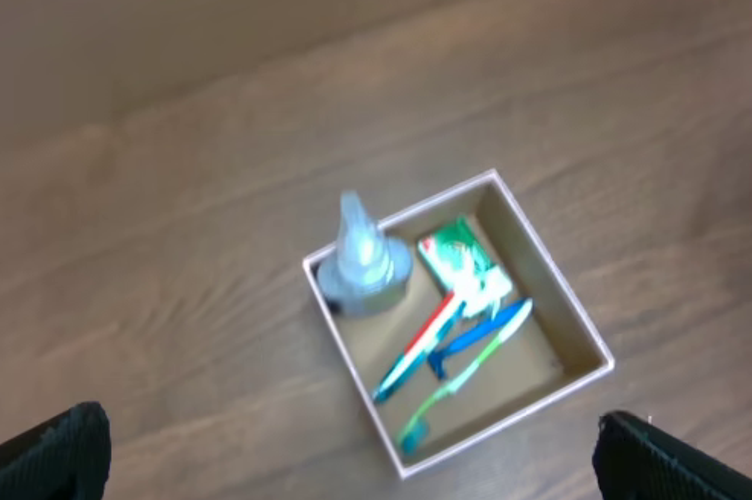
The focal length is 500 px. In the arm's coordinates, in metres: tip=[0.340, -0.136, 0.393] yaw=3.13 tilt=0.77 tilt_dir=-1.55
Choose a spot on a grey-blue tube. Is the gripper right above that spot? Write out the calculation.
Grey-blue tube: pixel (360, 261)
Spot straight below the gripper: (368, 418)
Gap right in the image ≈ -0.005 m
Gap up in the image ≈ 0.109 m
Image right, in the arm's axes = (cos(yaw), sin(yaw)) = (cos(3.13), sin(3.13)) = (-1.000, 0.012)
Image up, in the arm's axes = (-sin(yaw), cos(yaw)) = (-0.012, -1.000)
Move = gap right × image right + gap up × image up = -0.005 × (-1.000, 0.012) + 0.109 × (-0.012, -1.000) = (0.004, -0.109) m
Goal = tip + move = (0.340, -0.136) + (0.004, -0.109) = (0.344, -0.245) m
Length of the move = √(0.004² + (-0.109)²) = 0.109 m
Lined up (within 0.02 m)? 0.109 ≥ 0.02, so no
